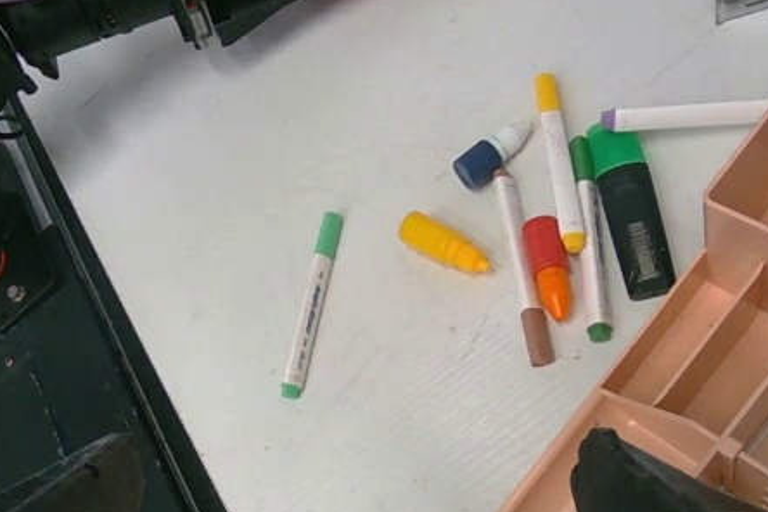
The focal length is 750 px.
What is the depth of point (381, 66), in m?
0.509
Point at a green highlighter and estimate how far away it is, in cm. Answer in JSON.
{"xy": [623, 177], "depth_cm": 39.0}
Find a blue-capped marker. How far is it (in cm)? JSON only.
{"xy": [486, 156], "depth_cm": 43.0}
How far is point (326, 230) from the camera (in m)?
0.473
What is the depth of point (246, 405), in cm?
46.6
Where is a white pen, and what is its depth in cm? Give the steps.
Position in the image: (327, 241)
Endpoints: (290, 399), (334, 214)
Size in the image = √((334 - 290)² + (399 - 214)²) = 190 px
Real size ≈ 12.2 cm
Distance from the camera = focal length · real size / size in the image = 750 · 12.2 / 190 = 48.2 cm
